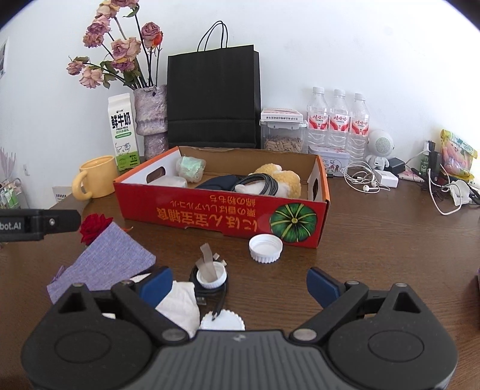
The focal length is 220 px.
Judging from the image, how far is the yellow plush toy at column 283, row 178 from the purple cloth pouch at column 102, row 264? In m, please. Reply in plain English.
Straight-line distance, the yellow plush toy at column 283, row 178 to the purple cloth pouch at column 102, row 264: 0.297 metres.
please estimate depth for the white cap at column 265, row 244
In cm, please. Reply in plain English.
The white cap at column 265, row 244 has a depth from the camera of 27.5 centimetres.
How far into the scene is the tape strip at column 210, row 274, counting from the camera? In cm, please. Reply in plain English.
The tape strip at column 210, row 274 lies at roughly 22.0 centimetres from the camera.
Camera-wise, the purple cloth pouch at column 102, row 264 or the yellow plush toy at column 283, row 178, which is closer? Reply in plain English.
From the camera's viewpoint, the closer of the purple cloth pouch at column 102, row 264 and the yellow plush toy at column 283, row 178 is the purple cloth pouch.
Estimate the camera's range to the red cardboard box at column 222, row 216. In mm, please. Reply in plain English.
In this image, the depth of the red cardboard box at column 222, row 216 is roughly 297 millimetres.
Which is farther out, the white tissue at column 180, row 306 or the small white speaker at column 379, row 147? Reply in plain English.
Of the white tissue at column 180, row 306 and the small white speaker at column 379, row 147, the more remote from the camera is the small white speaker.
